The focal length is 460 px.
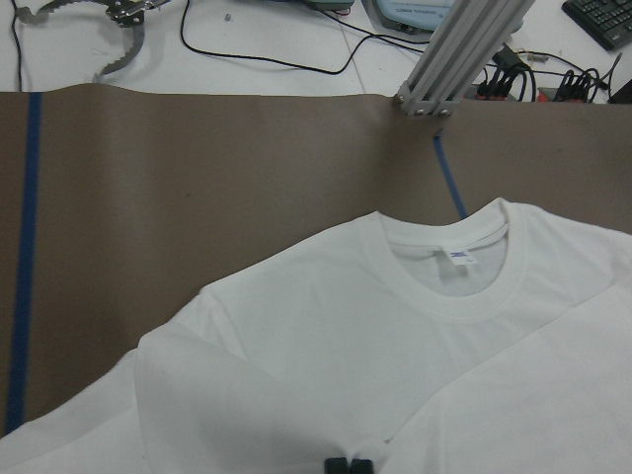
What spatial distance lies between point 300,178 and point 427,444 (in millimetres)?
257

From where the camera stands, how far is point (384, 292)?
412 millimetres

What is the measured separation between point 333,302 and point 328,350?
0.041 metres

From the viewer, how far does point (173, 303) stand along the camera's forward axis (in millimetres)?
353

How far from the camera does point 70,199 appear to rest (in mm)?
367

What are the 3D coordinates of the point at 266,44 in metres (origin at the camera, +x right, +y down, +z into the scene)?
(-0.074, -0.287, 0.676)

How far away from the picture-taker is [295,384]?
0.350 meters

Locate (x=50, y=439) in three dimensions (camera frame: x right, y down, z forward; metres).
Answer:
(-0.168, 0.127, 0.289)

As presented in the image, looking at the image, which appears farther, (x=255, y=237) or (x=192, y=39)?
(x=192, y=39)

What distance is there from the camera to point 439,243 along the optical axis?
17.86 inches

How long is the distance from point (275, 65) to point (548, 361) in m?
0.514

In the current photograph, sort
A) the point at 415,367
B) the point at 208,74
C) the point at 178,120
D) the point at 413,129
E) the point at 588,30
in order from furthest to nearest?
the point at 588,30 > the point at 208,74 > the point at 413,129 > the point at 178,120 > the point at 415,367

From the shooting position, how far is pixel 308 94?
655 mm

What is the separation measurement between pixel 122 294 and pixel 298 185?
7.29 inches

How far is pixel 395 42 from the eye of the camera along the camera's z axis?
2.499 feet

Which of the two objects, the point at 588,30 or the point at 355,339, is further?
the point at 588,30

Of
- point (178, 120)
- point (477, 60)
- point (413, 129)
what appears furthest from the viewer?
point (413, 129)

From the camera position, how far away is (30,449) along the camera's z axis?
283mm

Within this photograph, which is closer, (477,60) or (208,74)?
(477,60)

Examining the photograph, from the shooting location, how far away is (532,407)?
1.312 feet

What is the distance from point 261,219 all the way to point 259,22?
42.2 cm

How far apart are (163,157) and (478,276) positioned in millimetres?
318

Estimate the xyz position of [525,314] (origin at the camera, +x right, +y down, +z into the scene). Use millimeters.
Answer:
(203, 73, 445)
